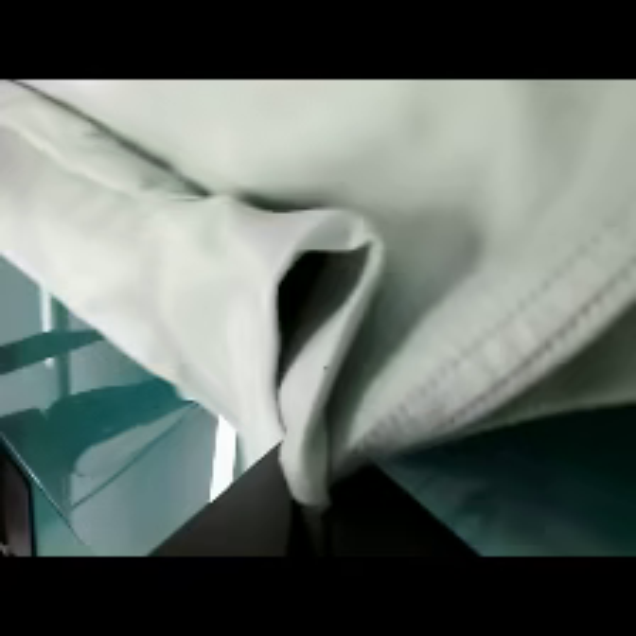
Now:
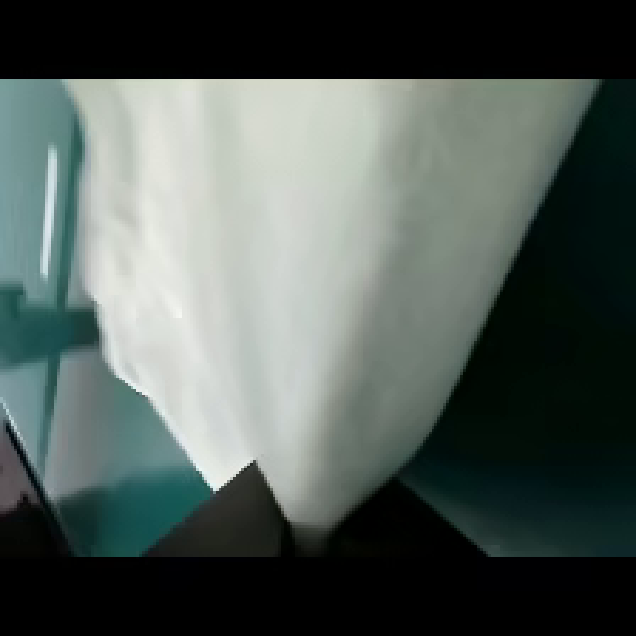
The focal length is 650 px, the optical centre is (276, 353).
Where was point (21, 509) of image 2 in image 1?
out of view
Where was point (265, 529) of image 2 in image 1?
on the gripper
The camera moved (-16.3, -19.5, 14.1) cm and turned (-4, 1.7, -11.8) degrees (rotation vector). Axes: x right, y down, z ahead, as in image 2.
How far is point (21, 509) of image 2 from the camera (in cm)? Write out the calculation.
In image 1: out of view, so can't triangulate
Estimated depth ≈ 64.7 cm
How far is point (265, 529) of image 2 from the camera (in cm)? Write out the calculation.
In image 1: it moves with the camera, so can't triangulate
Estimated depth ≈ 12.3 cm
